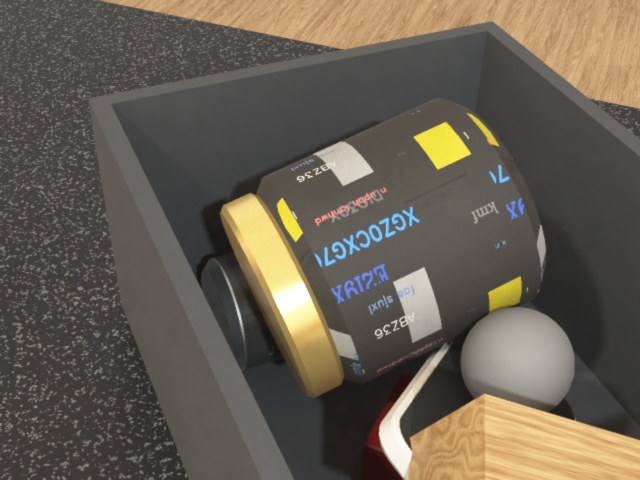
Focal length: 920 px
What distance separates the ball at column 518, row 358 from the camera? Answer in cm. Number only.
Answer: 31.0
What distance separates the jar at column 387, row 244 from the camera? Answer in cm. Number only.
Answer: 30.8
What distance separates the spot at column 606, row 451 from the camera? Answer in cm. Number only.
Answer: 26.1
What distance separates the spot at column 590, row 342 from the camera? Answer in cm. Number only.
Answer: 42.9
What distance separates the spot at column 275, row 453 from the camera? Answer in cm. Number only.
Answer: 25.1
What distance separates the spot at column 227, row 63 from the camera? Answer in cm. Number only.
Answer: 66.0
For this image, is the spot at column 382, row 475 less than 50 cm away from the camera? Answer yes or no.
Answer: yes
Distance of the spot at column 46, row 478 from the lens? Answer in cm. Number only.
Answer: 38.5
